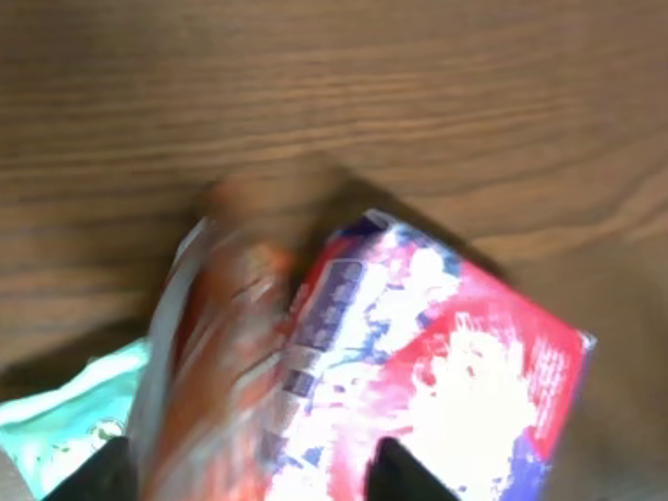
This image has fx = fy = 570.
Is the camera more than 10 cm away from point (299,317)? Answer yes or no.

Yes.

